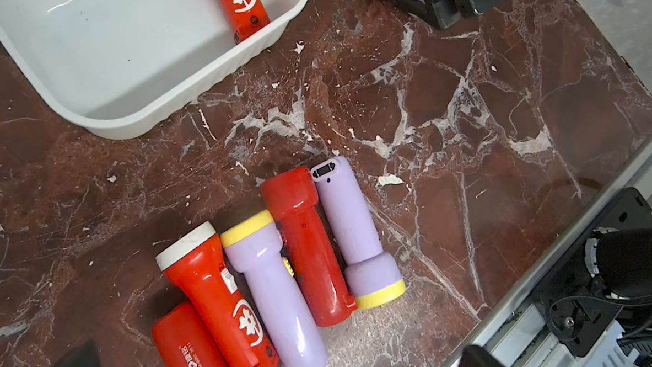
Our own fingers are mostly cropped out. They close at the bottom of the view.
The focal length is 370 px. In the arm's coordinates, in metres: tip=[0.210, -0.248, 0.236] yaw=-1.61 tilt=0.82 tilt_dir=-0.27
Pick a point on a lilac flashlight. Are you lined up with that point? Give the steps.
Lilac flashlight: at (372, 274)
Spot straight below the gripper: (212, 314)
Gap right in the image: about 0.127 m
Gap up in the image: about 0.027 m
Image right, in the arm's axes = (cos(yaw), sin(yaw)) = (cos(-1.61), sin(-1.61)) = (-0.039, -0.999)
Image up, in the arm's axes = (-sin(yaw), cos(yaw)) = (0.999, -0.039)
Move = gap right * image right + gap up * image up = 0.127 * (-0.039, -0.999) + 0.027 * (0.999, -0.039) = (0.022, -0.128) m
Goal = tip + move = (0.210, -0.248) + (0.022, -0.128) = (0.232, -0.376) m
Distance to move = sqrt(0.022^2 + (-0.128)^2) = 0.130 m
Lined up (within 0.02 m)? 0.130 >= 0.02, so no
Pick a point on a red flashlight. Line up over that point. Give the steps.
Red flashlight: at (287, 191)
Spot straight below the gripper: (212, 314)
Gap right in the image: about 0.057 m
Gap up in the image: about 0.087 m
Image right, in the arm's axes = (cos(yaw), sin(yaw)) = (cos(-1.61), sin(-1.61)) = (-0.039, -0.999)
Image up, in the arm's axes = (-sin(yaw), cos(yaw)) = (0.999, -0.039)
Move = gap right * image right + gap up * image up = 0.057 * (-0.039, -0.999) + 0.087 * (0.999, -0.039) = (0.085, -0.060) m
Goal = tip + move = (0.210, -0.248) + (0.085, -0.060) = (0.295, -0.308) m
Distance to move = sqrt(0.085^2 + (-0.060)^2) = 0.104 m
Already lined up (within 0.02 m)? 0.104 >= 0.02, so no
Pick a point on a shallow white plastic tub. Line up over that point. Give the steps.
Shallow white plastic tub: at (100, 5)
Spot straight below the gripper: (212, 314)
Gap right in the image: about -0.115 m
Gap up in the image: about 0.252 m
Image right, in the arm's axes = (cos(yaw), sin(yaw)) = (cos(-1.61), sin(-1.61)) = (-0.039, -0.999)
Image up, in the arm's axes = (-sin(yaw), cos(yaw)) = (0.999, -0.039)
Move = gap right * image right + gap up * image up = -0.115 * (-0.039, -0.999) + 0.252 * (0.999, -0.039) = (0.256, 0.105) m
Goal = tip + move = (0.210, -0.248) + (0.256, 0.105) = (0.466, -0.143) m
Distance to move = sqrt(0.256^2 + 0.105^2) = 0.277 m
Already lined up (within 0.02 m)? 0.277 >= 0.02, so no
